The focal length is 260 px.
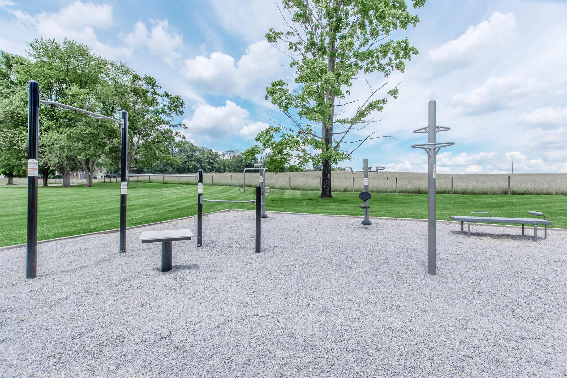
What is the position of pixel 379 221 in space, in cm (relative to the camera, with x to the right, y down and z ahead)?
(286, 96, 772)

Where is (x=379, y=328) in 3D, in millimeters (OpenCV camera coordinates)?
(807, 1179, 2176)

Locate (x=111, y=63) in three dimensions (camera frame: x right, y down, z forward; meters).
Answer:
(-18.42, -13.39, 27.64)

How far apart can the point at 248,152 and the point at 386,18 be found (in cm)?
926

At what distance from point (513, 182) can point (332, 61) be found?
13.6m

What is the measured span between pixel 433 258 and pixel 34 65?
1344 inches

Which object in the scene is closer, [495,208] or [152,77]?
[495,208]

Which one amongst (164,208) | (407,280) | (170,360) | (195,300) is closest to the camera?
(170,360)

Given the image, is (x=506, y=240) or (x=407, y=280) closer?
(x=407, y=280)

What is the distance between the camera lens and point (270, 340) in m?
2.02

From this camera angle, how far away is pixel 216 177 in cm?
2666

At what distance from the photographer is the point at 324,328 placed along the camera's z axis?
218 centimetres

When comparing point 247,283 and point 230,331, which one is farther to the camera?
point 247,283

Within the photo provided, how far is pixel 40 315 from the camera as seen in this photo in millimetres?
2412

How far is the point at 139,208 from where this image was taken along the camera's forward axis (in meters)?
9.98

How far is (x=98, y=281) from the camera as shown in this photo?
127 inches

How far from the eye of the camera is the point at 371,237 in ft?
18.5

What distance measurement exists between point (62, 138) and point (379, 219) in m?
27.1

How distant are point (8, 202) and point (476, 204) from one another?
68.9 ft

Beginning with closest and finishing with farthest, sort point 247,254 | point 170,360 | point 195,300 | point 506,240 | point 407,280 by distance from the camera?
point 170,360
point 195,300
point 407,280
point 247,254
point 506,240

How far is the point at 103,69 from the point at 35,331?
115ft

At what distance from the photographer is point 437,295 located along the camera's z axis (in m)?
2.85

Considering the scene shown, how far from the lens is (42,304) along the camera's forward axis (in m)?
2.63
